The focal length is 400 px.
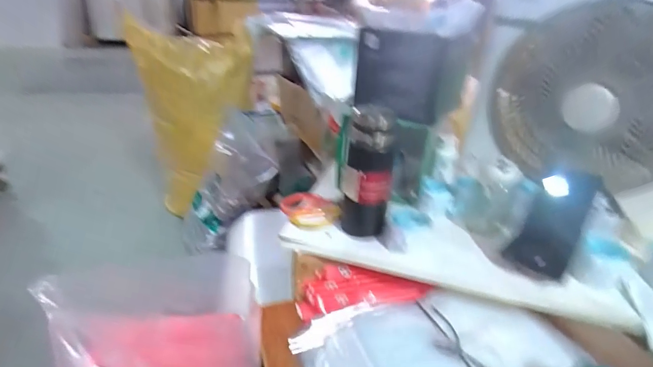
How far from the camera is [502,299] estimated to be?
606mm

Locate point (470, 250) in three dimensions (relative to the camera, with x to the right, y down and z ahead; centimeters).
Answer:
(24.2, 11.3, 66.4)

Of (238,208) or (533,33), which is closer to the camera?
(533,33)

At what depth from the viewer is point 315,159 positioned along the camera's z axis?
1738mm

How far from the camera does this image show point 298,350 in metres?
0.595

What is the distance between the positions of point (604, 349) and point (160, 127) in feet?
5.256

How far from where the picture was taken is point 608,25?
24.89 inches

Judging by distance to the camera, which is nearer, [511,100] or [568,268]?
[568,268]

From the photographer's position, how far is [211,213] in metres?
1.460

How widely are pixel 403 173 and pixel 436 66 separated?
258 millimetres

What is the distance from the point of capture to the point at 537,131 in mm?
767

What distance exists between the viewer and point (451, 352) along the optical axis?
0.549 m

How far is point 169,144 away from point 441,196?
1.288 m

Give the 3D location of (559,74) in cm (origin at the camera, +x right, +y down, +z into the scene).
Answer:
(42.4, -19.9, 71.8)

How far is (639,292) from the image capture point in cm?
56.4

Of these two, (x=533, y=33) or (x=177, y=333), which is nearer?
(x=177, y=333)

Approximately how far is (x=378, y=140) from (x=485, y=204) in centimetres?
26.3

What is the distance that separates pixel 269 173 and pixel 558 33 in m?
1.008

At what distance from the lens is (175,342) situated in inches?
24.52

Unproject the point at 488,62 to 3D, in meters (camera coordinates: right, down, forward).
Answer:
(0.302, -0.226, 0.736)

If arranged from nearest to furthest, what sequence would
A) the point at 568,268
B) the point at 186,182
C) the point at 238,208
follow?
the point at 568,268
the point at 238,208
the point at 186,182

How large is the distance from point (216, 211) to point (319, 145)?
1.585ft

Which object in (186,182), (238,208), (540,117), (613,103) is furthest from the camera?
(186,182)
